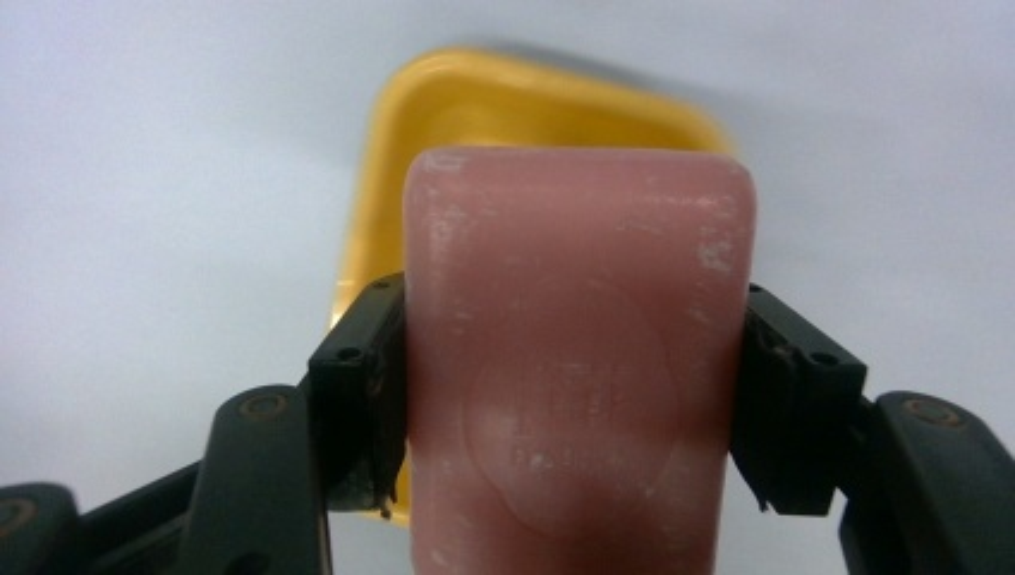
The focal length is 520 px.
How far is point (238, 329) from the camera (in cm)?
18.1
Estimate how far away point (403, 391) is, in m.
0.081
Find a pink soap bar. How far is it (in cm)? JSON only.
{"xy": [580, 245], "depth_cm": 7.3}
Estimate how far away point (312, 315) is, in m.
0.178
